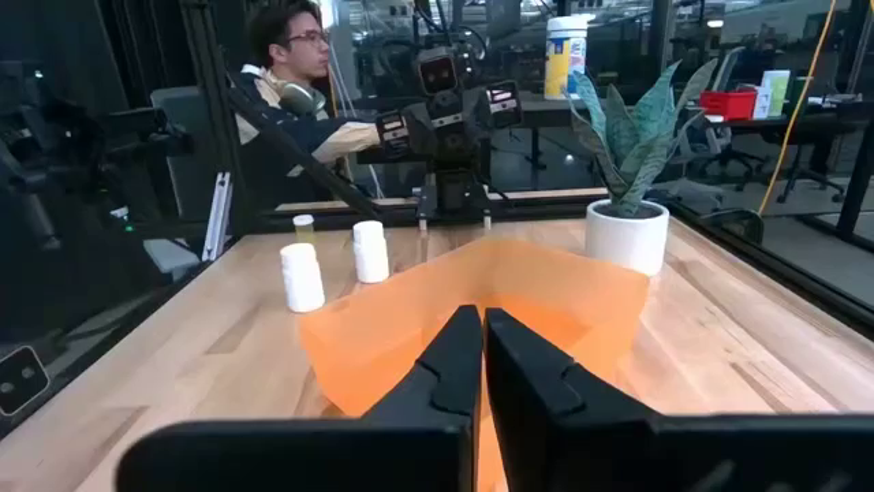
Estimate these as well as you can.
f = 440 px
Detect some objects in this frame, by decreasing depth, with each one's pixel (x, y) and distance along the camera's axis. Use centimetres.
1. red box: [732, 104], 215.9 cm
2. white pill bottle: [566, 43], 116.9 cm
3. small bottle with white cap: [305, 231], 61.8 cm
4. small bottle with white cap: [372, 265], 54.5 cm
5. potted snake plant: [630, 146], 50.5 cm
6. small bottle with white cap: [301, 271], 47.5 cm
7. orange translucent bin: [359, 346], 38.6 cm

